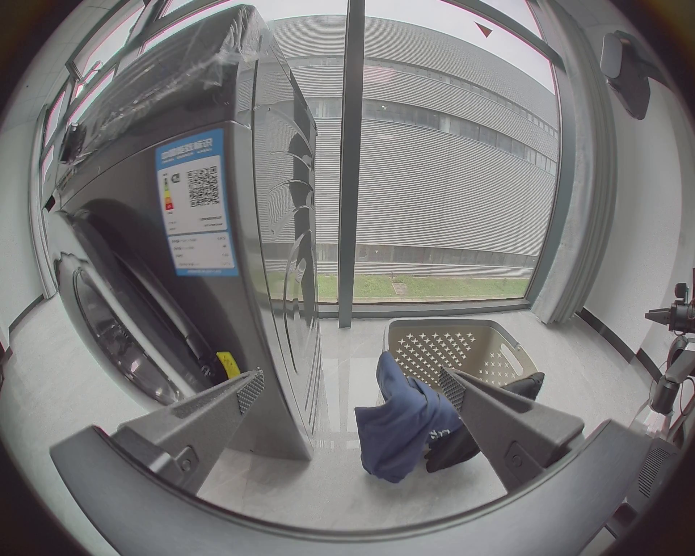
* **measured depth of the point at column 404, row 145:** 0.753 m.
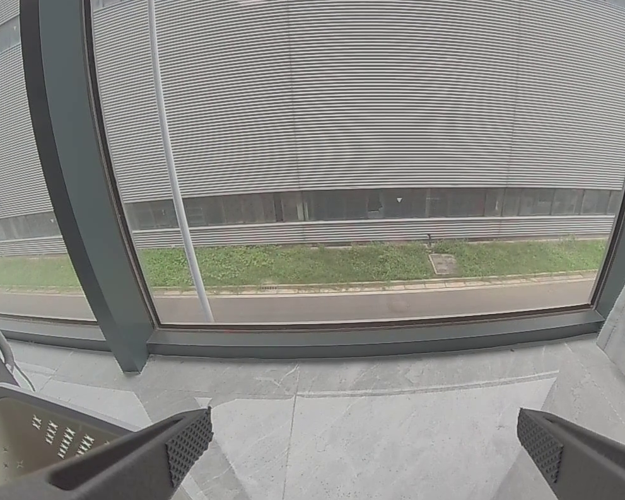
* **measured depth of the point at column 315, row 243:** 0.848 m.
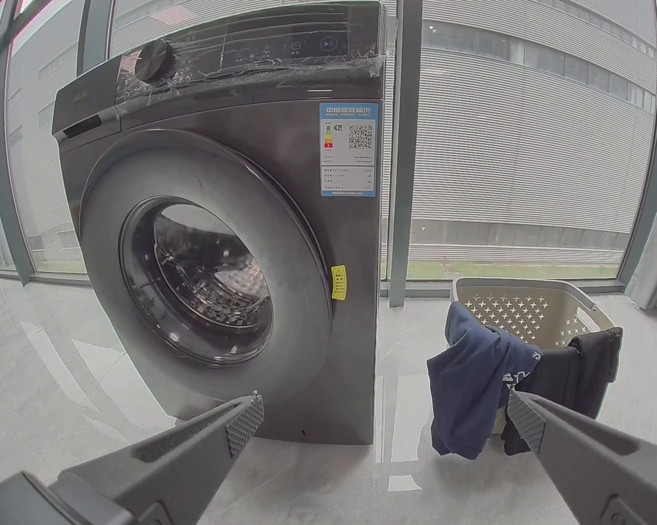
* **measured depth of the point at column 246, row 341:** 0.472 m.
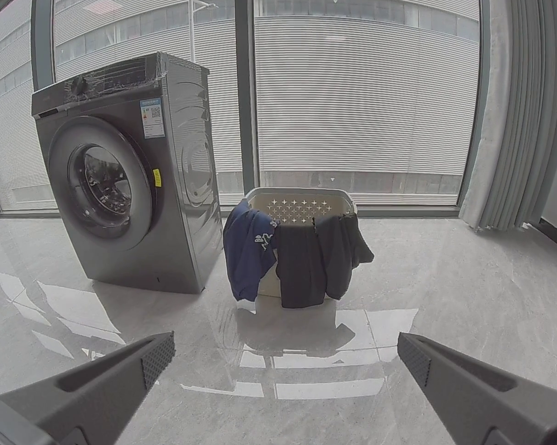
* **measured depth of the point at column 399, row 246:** 1.178 m.
